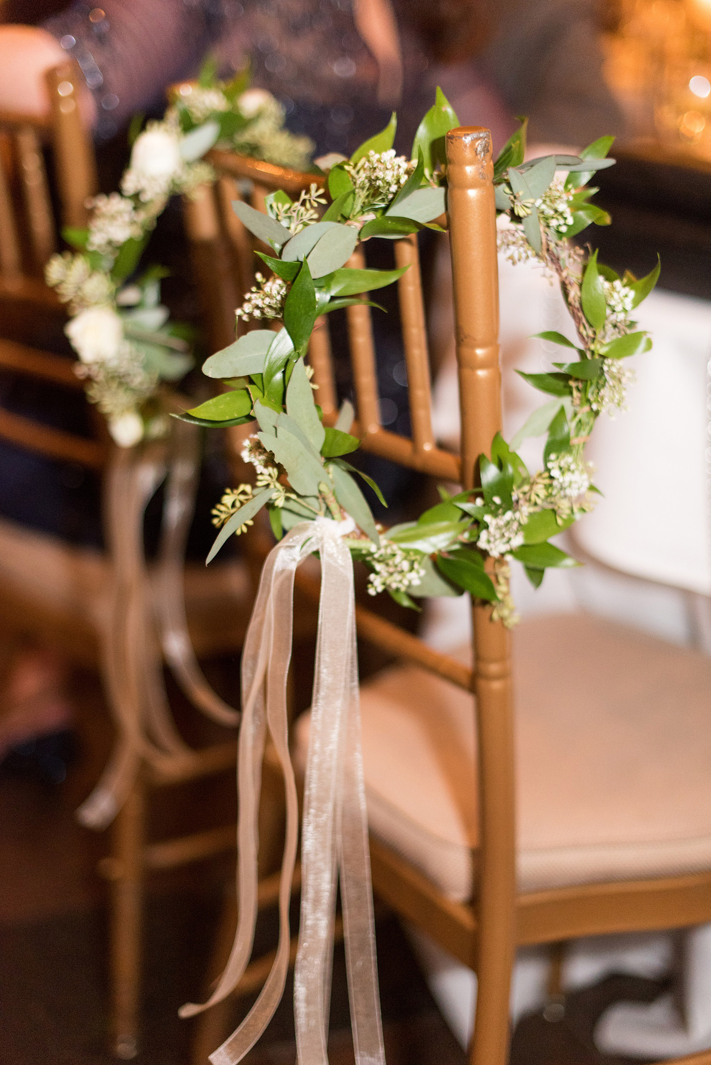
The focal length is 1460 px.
The camera is separated from the cream ribbon @ x=144, y=623 by 1282 mm.
The estimated depth of the chair leg @ x=126, y=922 from the camera is 1320 mm.
The distance between the lens and the chair backrest @ x=436, y=465 is 895 mm.
